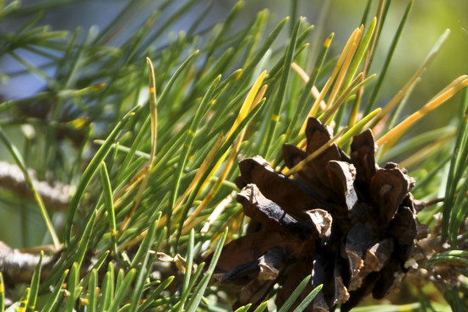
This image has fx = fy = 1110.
Now find how far the brown pine cone at (x=323, y=227) is from the surface at (x=344, y=177).
1: 0.011 m
2: 0.042 m
3: 0.022 m
4: 0.083 m
1: 0.011 m
The brown pine cone at (x=323, y=227) — depth?
1: 0.605 m
2: 0.204 m
3: 0.352 m
4: 0.119 m
2: 0.204 m
Tell me how far into the scene the surface at (x=225, y=110) sits, measured from the camera.
1: 0.105 m
2: 0.219 m
2: 0.219 m
Would the surface at (x=209, y=197) be more than 0.13 m from the camera in this shot?
1: No
2: Yes
2: Yes
Report the depth value at the surface at (x=344, y=177).
1: 0.351 m
2: 0.208 m
2: 0.208 m
Let me know the depth of the surface at (x=234, y=265).
1: 0.425 m
2: 1.731 m
3: 0.210 m
4: 0.857 m
3: 0.210 m
What distance is there between the surface at (x=234, y=265) and the surface at (x=209, y=197)?
1: 0.014 m
2: 0.025 m
2: 0.025 m
